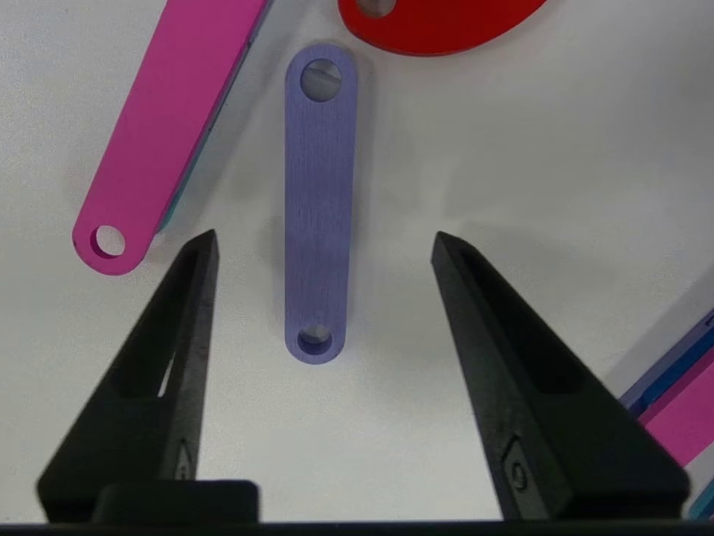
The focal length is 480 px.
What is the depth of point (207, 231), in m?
0.128
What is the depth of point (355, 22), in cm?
11.4
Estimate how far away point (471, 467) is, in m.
0.162
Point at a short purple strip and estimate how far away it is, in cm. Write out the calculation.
Location: (319, 201)
Edge pixels: (321, 42), (321, 364)
Size in the image = 364 - 42 = 322 px
Actual size ~ 9.0 cm
Depth = focal length * actual size / size in the image = 480 * 9.0 / 322 = 13.4 cm
